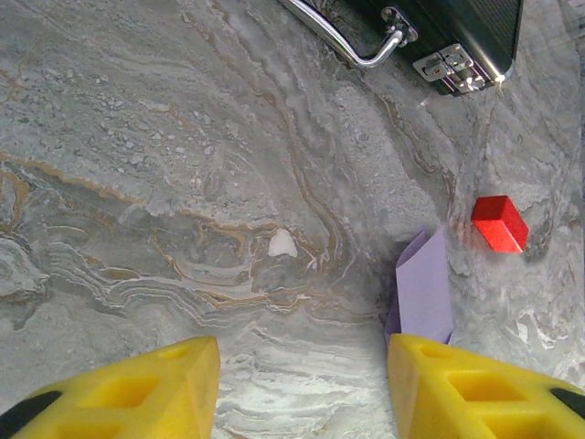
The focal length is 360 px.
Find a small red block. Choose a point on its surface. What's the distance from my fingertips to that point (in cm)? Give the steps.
Where the fingertips would meet: at (302, 355), depth ≈ 9.3 cm
Small red block: at (496, 219), depth ≈ 34.2 cm
Forward = object depth - fingertip depth = 34.2 - 9.3 = 24.9 cm
Right of the fingertips ≈ 19.1 cm
Down from the fingertips ≈ -3.6 cm
Distance = √(forward² + right² + down²) = √(24.9² + 19.1² + (-3.6)²) = 31.6 cm
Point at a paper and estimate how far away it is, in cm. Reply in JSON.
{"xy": [421, 311], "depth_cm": 29.1}
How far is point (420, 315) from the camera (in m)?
0.290
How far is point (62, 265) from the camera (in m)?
0.156
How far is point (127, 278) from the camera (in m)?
0.171
